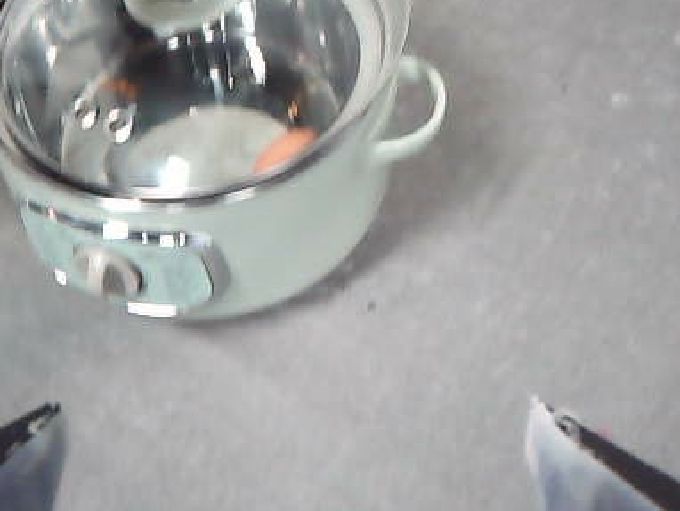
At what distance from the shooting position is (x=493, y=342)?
0.505 metres

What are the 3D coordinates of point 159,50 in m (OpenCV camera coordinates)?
(-0.124, -0.141, 0.550)

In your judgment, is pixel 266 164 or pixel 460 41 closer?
pixel 266 164

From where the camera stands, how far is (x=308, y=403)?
1.586 ft

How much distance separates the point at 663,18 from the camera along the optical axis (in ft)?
2.141

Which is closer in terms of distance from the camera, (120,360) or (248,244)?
(248,244)

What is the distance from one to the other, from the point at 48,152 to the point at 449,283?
266 mm

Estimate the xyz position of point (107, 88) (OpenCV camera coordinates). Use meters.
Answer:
(-0.160, -0.115, 0.550)

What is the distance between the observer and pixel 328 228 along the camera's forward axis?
0.468m

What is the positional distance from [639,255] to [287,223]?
249 millimetres

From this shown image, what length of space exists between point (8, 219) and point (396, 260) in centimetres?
27.1

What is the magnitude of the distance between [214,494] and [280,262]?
5.41 inches

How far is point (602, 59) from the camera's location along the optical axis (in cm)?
63.0

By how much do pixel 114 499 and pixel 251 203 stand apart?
0.190m

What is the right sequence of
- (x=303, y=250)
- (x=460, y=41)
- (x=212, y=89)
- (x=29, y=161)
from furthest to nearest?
(x=460, y=41) > (x=212, y=89) > (x=303, y=250) > (x=29, y=161)

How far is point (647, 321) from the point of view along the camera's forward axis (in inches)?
20.14

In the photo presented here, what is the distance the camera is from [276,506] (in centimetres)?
45.0

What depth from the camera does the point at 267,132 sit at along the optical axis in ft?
1.866

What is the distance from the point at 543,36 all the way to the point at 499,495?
37.0cm

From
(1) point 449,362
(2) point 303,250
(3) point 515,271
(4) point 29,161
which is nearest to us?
(4) point 29,161

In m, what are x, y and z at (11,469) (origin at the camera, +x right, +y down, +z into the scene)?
(-0.042, 0.028, 0.102)

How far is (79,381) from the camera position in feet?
1.608

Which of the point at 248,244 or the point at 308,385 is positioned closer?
the point at 248,244
